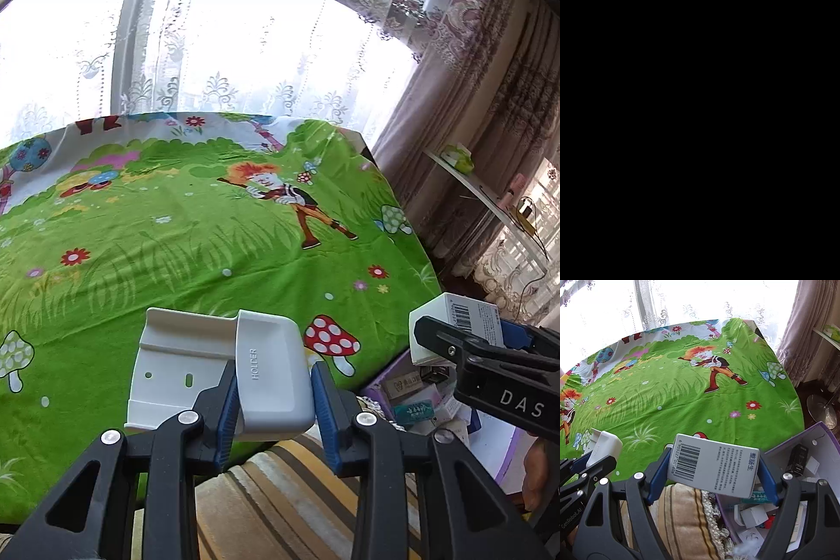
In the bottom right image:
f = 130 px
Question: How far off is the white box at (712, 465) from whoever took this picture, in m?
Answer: 0.092 m.

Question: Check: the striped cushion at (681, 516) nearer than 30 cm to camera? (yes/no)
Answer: Yes.

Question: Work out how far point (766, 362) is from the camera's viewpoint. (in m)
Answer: 0.308 m.

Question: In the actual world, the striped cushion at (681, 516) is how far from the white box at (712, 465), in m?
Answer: 0.110 m.

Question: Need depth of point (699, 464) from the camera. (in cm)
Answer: 9.4 cm.

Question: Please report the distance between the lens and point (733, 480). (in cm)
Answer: 8.5 cm.

